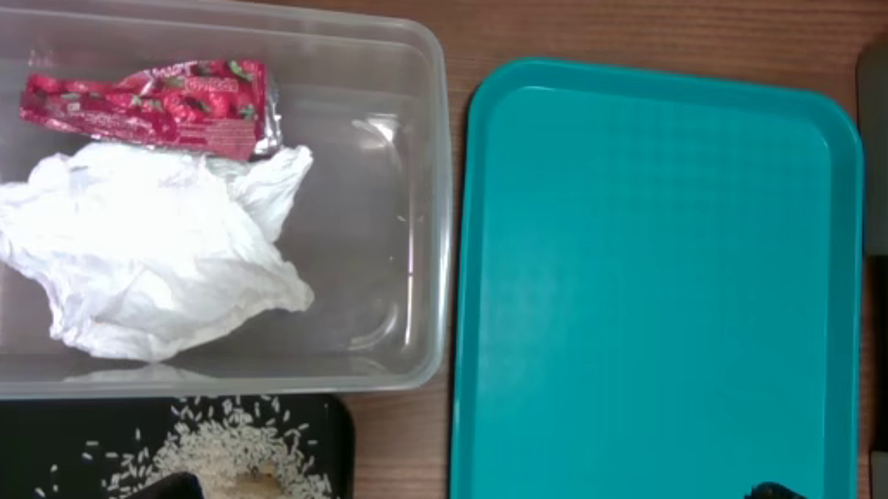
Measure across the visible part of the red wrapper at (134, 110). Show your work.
Physical size ~ 13.1 cm
Edge pixels: (19, 110), (268, 110)
Size in pixels = 268 - 19 = 249 px
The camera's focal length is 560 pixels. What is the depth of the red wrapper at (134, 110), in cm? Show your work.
Depth = focal length * physical size / size in pixels = 560 * 13.1 / 249 = 29.5 cm
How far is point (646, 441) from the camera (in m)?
0.404
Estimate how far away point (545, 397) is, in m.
0.392
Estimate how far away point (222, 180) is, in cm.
32.7
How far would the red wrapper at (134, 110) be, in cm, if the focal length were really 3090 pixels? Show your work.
Depth = focal length * physical size / size in pixels = 3090 * 13.1 / 249 = 162.6 cm
